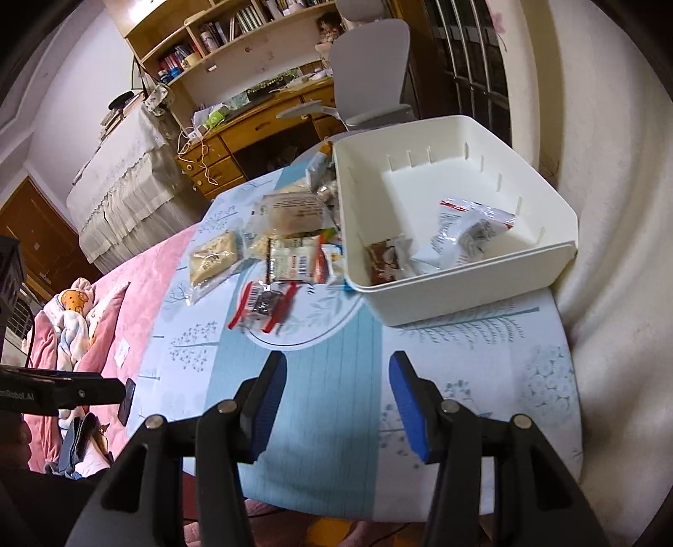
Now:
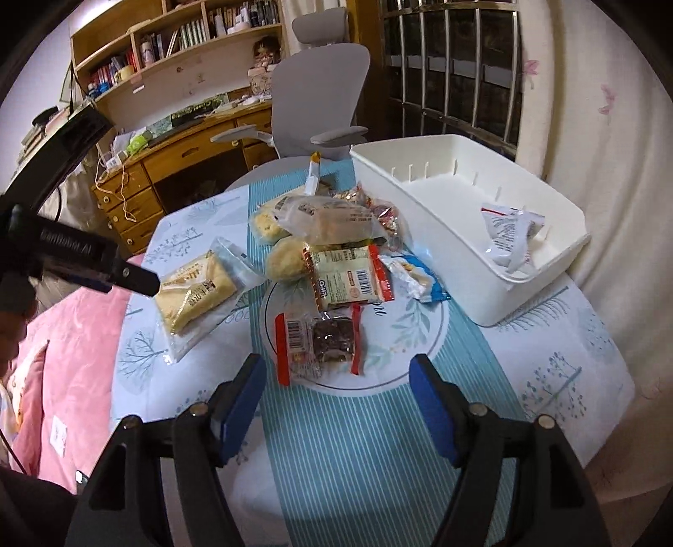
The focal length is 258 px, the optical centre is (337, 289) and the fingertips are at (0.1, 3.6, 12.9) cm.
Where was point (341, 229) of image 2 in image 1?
[288, 223]
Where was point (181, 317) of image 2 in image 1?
[199, 276]
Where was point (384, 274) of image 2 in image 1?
[322, 260]
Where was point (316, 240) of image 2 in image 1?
[273, 231]
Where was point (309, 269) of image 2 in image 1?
[268, 252]
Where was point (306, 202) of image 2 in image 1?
[267, 202]
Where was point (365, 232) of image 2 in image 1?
[314, 224]
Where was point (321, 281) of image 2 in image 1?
[272, 262]
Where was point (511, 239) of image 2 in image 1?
[441, 241]
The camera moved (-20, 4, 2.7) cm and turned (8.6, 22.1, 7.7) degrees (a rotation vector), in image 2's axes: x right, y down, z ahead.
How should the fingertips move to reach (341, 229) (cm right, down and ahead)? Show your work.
Same point in image 1: (288, 223)
Lens distortion: small
Without the rotation = (288, 223) rotated by (-8.6, -22.1, -7.7) degrees = (166, 271)
Disparity in x = 166 − 341 = -175 px
Pixels from centre = 166 − 337 = -171 px
Depth = (focal length × move right − pixels from centre × move ahead) ÷ disparity = (258 × (-20) − (-171) × 2.7) ÷ (-175) = (-5160 − (-461.7)) ÷ (-175) = -4698.3 ÷ (-175) = 26.8 cm
Right of the camera ≈ 0.4 cm
Down from the camera ≈ -6.5 cm
Offset = (right, down, depth) − fingertips = (0.4, -6.5, 26.8) − (0.1, 3.6, 12.9) = (0.3, -10.1, 13.9) cm
Between the fingers? no
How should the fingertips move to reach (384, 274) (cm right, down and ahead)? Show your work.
Same point in image 1: (322, 260)
Lens distortion: small
Without the rotation = (322, 260) rotated by (-8.6, -22.1, -7.7) degrees = (213, 308)
Disparity in x = 213 − 384 = -171 px
Pixels from centre = 213 − 337 = -124 px
Depth = (focal length × move right − pixels from centre × move ahead) ÷ disparity = (258 × (-20) − (-124) × 2.7) ÷ (-171) = (-5160 − (-334.8)) ÷ (-171) = -4825.2 ÷ (-171) = 28.2 cm
Right of the camera ≈ 5.3 cm
Down from the camera ≈ -1.7 cm
Offset = (right, down, depth) − fingertips = (5.3, -1.7, 28.2) − (0.1, 3.6, 12.9) = (5.2, -5.3, 15.3) cm
Between the fingers? no
